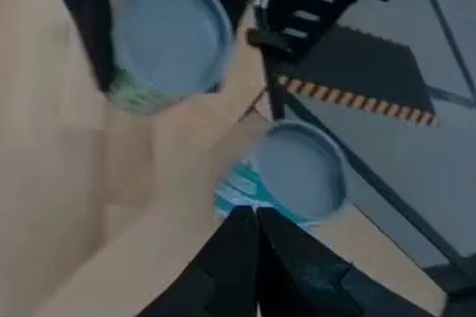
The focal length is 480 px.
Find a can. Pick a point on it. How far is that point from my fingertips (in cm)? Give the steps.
Where the fingertips would meet: pixel (261, 233), depth ≈ 11.0 cm
Can: pixel (288, 176), depth ≈ 29.0 cm
Ahead = object depth − fingertip depth = 29.0 − 11.0 = 18.0 cm
Right of the fingertips ≈ 3.3 cm
Down from the fingertips ≈ -0.3 cm
Straight-line distance = √(ahead² + right² + down²) = √(18.0² + 3.3² + (-0.3)²) = 18.3 cm
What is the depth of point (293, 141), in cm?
29.6
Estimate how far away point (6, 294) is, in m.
0.37
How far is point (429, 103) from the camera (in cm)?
227.2
